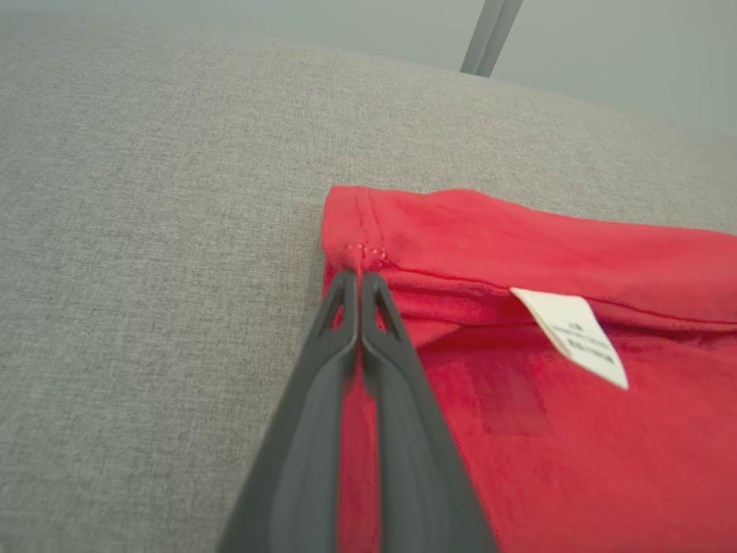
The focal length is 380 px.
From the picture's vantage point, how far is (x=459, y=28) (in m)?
0.584

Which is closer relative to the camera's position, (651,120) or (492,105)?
(492,105)

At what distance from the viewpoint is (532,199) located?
21.7 centimetres

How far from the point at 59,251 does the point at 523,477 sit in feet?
0.608

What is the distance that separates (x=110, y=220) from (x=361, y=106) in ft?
0.551

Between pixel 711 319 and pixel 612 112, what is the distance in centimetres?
26.4

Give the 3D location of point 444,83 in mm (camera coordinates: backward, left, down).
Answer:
(-306, -62, -160)

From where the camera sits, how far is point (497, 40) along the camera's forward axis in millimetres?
606

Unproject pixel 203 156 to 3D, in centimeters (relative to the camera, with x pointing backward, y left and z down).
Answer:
(-18.3, 8.3, -6.1)

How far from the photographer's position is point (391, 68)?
0.305 metres

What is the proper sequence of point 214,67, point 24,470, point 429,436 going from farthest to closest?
1. point 214,67
2. point 24,470
3. point 429,436

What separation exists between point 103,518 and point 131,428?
0.024m

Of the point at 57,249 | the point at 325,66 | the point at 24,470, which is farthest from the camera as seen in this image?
the point at 325,66

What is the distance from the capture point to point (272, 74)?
0.253 metres

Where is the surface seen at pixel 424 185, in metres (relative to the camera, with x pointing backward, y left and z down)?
(-0.205, -0.030, -0.050)

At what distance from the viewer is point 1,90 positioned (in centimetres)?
19.0

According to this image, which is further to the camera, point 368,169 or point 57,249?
point 368,169

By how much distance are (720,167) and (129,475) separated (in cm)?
44.6

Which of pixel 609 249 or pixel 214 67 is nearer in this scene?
pixel 609 249

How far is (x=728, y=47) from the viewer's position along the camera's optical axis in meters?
0.646

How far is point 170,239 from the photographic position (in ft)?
0.493

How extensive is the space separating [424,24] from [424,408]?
66.3cm

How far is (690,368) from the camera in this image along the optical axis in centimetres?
16.0
